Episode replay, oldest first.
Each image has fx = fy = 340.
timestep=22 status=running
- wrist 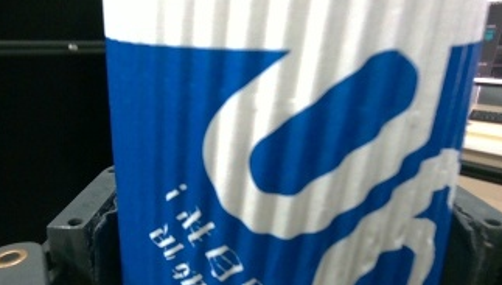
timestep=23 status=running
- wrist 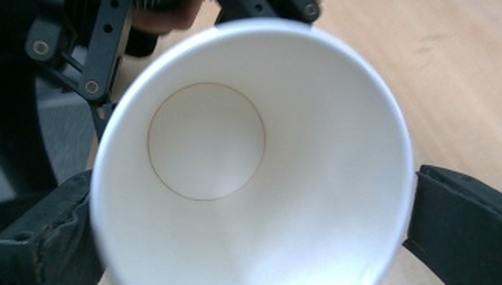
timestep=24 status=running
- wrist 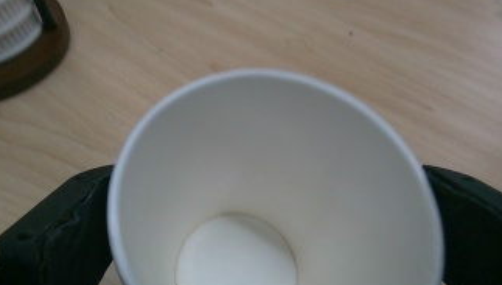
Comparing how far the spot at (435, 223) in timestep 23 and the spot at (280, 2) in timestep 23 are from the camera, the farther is the spot at (280, 2) in timestep 23.
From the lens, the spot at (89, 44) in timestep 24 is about 223 millimeters away.
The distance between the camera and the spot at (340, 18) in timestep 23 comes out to 377 millimeters.
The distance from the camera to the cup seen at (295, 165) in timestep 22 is 48 millimeters.
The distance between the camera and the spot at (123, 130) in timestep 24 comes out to 191 millimeters.
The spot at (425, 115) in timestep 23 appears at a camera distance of 265 millimeters.
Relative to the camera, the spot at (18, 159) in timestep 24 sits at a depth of 171 millimeters.
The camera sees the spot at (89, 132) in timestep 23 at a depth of 1017 millimeters.
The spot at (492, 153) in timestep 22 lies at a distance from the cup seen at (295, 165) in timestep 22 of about 1370 millimeters.
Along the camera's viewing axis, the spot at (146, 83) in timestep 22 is 51 millimeters out.
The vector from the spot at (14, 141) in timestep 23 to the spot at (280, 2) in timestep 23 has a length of 392 millimeters.
